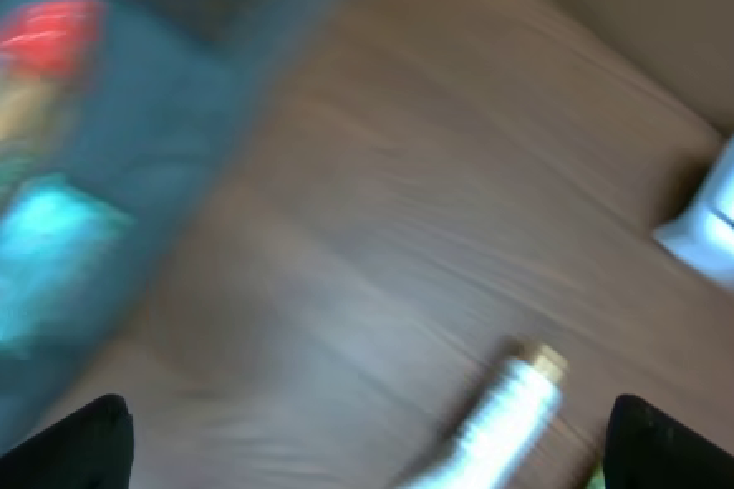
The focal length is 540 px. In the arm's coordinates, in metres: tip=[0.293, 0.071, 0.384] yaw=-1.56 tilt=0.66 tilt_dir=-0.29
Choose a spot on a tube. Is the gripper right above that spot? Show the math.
Tube: at (482, 441)
Spot straight below the gripper: (257, 346)
Error right in the picture ≈ 0.208 m
Error up in the picture ≈ -0.085 m
Picture right, in the arm's axes = (cos(yaw), sin(yaw)) = (cos(-1.56), sin(-1.56)) = (0.011, -1.000)
Picture up, in the arm's axes = (-sin(yaw), cos(yaw)) = (1.000, 0.011)
Move = error right · picture right + error up · picture up = 0.208 · (0.011, -1.000) + (-0.085) · (1.000, 0.011) = (-0.083, -0.209) m
Target = tip + move = (0.293, 0.071) + (-0.083, -0.209) = (0.210, -0.138) m
Length of the move = √((-0.083)² + (-0.209)²) = 0.225 m
Lined up (within 0.02 m)? 0.225 ≥ 0.02, so no
